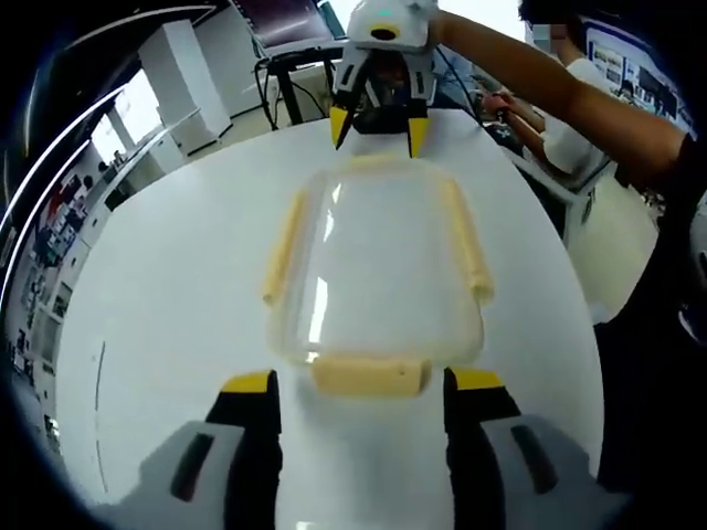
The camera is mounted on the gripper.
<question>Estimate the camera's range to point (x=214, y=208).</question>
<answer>26.6 centimeters or so.</answer>
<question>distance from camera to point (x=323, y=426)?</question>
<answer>It's roughly 11.4 centimeters from the lens.</answer>
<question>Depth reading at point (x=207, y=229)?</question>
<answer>24.3 centimeters.</answer>
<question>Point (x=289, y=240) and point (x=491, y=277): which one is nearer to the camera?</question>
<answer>Point (x=491, y=277), by the look of it.</answer>
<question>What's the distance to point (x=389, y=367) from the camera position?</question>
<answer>About 11.6 centimeters.</answer>
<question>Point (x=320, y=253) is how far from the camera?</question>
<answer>Close to 18.4 centimeters.</answer>
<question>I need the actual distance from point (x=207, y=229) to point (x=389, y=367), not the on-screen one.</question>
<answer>approx 26.0 centimeters</answer>
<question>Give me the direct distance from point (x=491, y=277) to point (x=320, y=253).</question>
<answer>~13.2 centimeters</answer>
